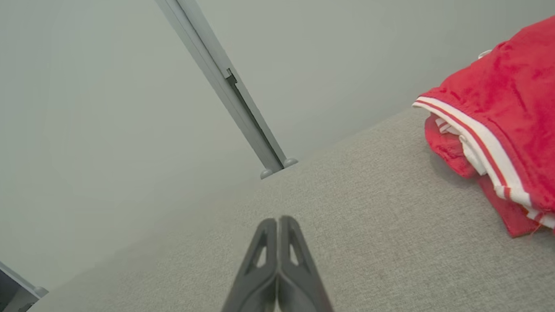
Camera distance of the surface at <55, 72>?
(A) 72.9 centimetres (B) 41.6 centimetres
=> (A) 72.9 centimetres
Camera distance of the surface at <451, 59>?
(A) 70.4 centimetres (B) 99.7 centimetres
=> (A) 70.4 centimetres
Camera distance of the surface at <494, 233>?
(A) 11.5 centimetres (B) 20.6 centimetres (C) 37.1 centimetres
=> (B) 20.6 centimetres
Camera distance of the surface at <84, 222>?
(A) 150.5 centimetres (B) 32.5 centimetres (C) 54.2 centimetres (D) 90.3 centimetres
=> (D) 90.3 centimetres
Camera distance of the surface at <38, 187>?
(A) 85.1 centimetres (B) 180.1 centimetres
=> (A) 85.1 centimetres
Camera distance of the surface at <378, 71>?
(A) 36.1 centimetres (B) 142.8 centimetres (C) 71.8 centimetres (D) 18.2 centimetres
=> (C) 71.8 centimetres
